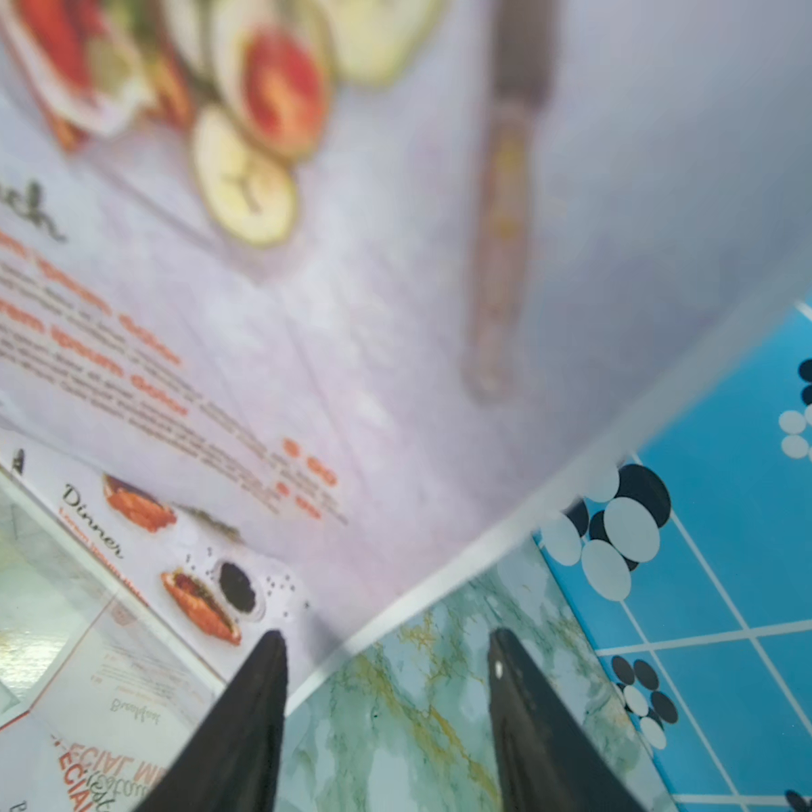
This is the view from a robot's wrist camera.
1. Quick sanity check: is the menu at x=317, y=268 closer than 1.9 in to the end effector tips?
No.
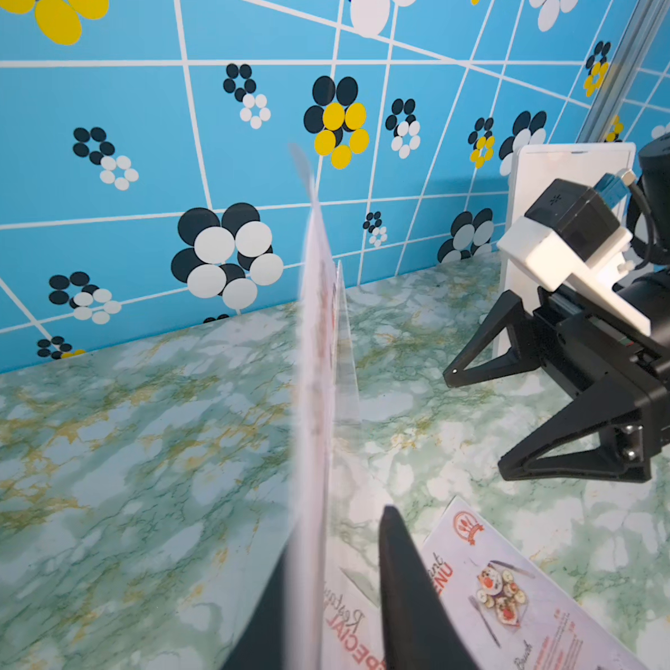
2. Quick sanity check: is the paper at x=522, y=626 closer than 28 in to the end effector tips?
Yes.
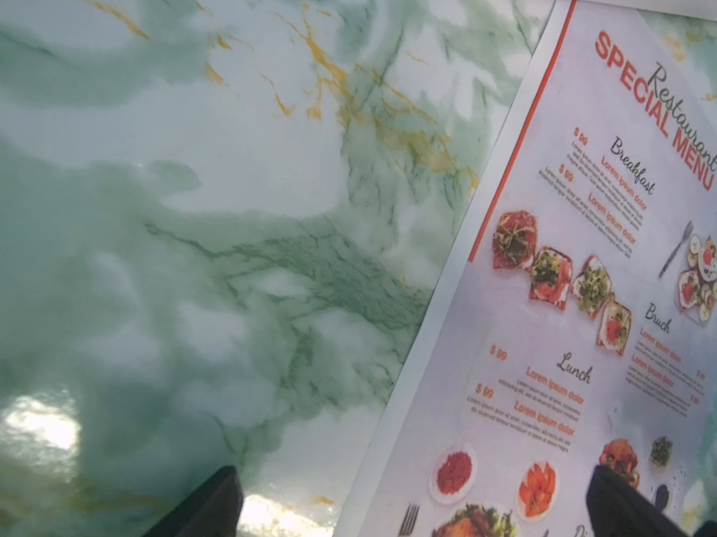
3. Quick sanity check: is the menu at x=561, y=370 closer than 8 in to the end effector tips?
Yes.
